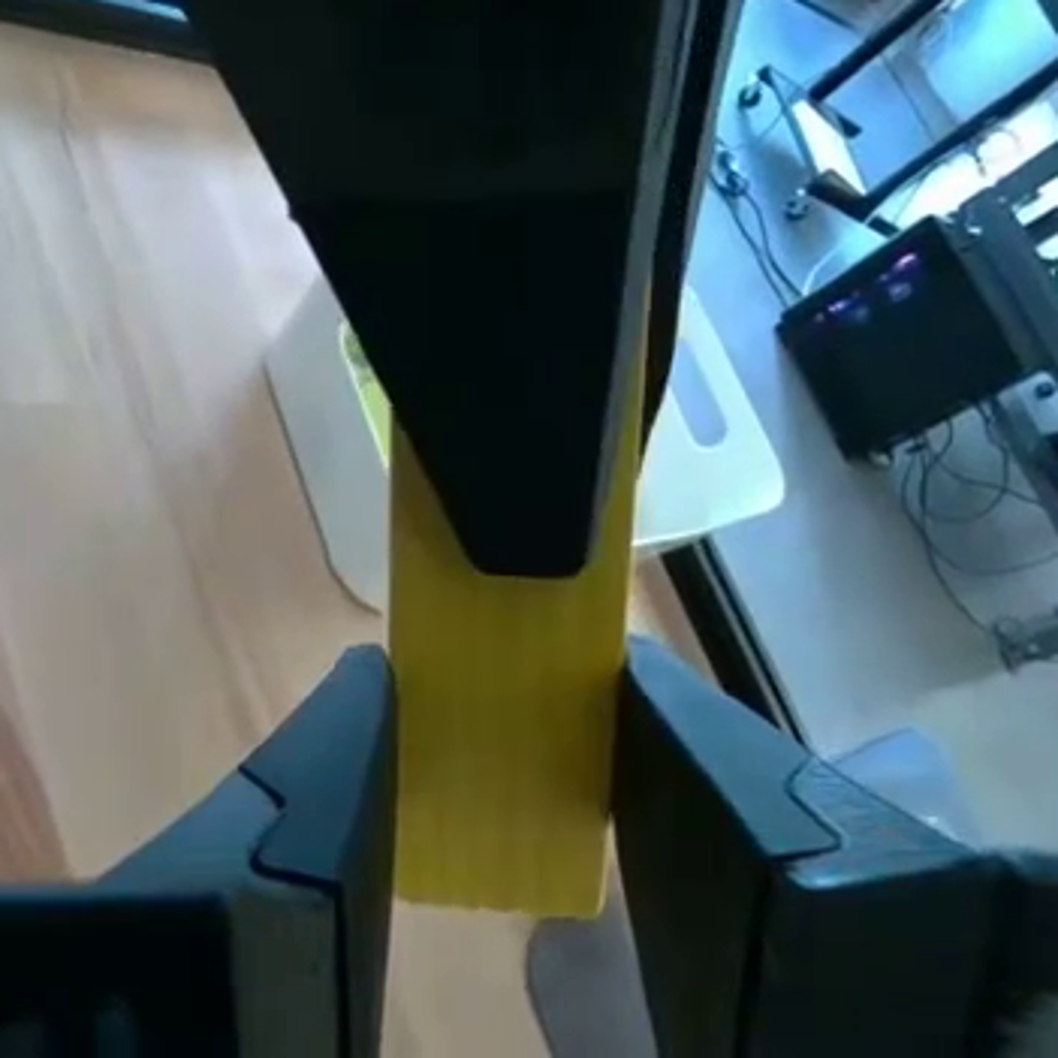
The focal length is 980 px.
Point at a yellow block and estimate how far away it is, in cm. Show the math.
Location: (507, 646)
Endpoints: (389, 637), (624, 642)
Apparent span = √((624 - 389)² + (642 - 637)²) = 235 px
Physical span ≈ 2.3 cm
Depth = focal length × physical span / apparent span = 980 × 2.3 / 235 = 9.6 cm
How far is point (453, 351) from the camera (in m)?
0.080
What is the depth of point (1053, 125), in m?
2.981
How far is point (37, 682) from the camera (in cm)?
28.3
